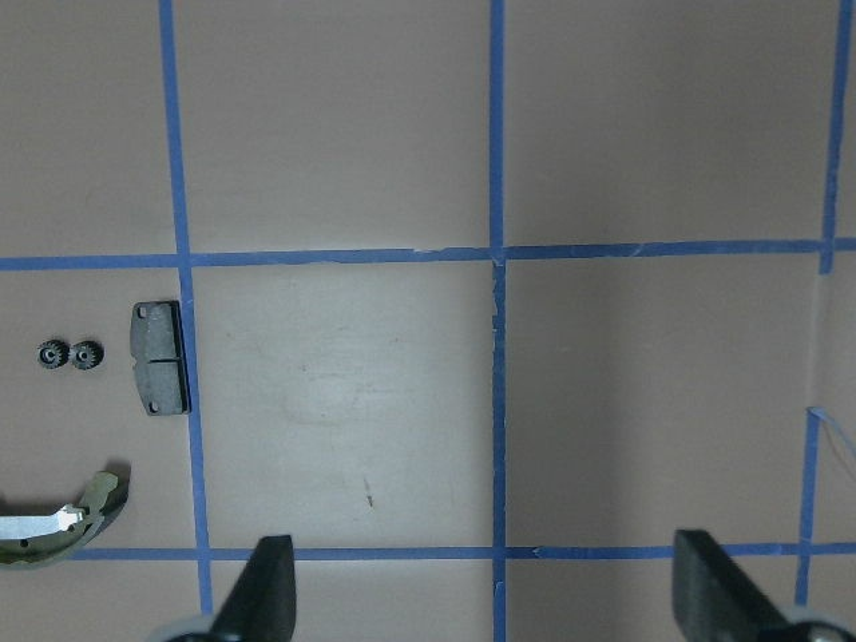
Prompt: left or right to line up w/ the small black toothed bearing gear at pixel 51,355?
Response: Left

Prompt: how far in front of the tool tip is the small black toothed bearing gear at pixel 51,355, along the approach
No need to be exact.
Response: 13 inches

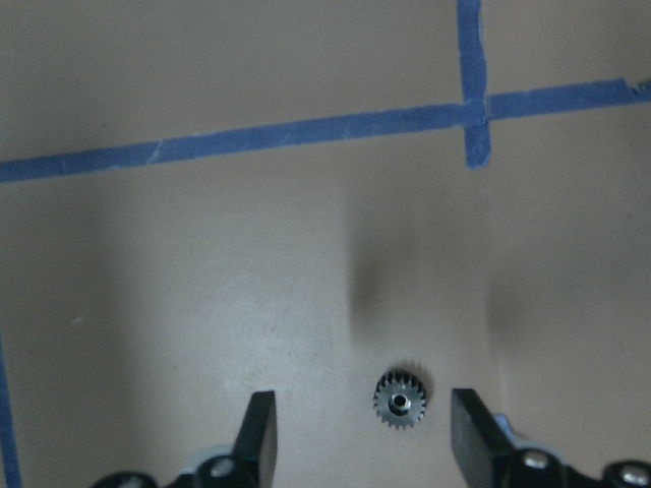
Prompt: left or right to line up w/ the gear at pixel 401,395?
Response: Right

